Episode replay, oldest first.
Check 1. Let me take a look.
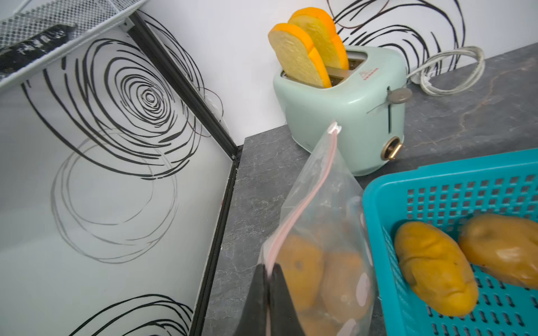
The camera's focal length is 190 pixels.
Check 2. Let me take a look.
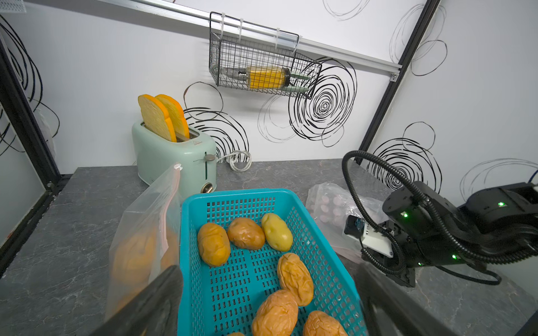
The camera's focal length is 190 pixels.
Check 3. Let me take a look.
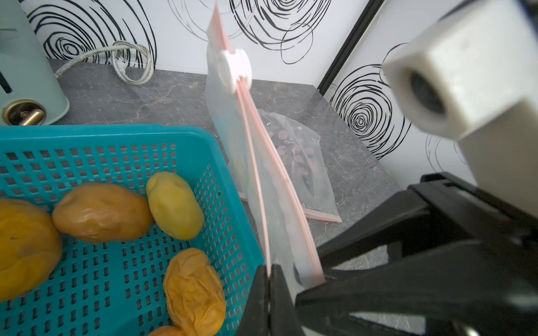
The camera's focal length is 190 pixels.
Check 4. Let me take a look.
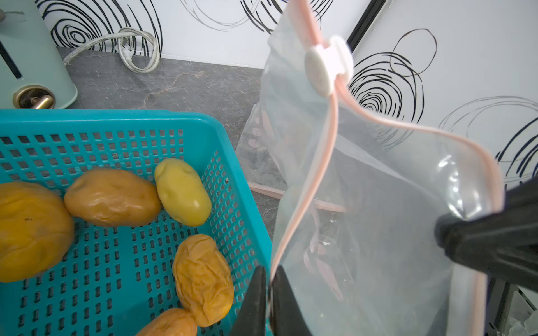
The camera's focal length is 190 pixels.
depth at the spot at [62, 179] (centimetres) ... 21.5
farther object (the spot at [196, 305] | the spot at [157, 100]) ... spot at [157, 100]
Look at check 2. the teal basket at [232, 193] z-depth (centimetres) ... 43.2
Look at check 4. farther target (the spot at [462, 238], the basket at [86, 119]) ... basket at [86, 119]
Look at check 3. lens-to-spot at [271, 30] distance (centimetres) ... 54.1
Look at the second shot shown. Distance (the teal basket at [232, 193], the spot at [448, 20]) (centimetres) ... 94.8
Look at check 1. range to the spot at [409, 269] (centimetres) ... 20.8
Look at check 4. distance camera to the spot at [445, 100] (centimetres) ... 52.3
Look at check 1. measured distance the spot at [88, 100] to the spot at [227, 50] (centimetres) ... 28.5
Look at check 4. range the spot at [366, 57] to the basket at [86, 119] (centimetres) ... 80.2
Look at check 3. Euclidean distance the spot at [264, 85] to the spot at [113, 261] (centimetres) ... 57.0
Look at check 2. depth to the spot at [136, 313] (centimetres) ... 6.6
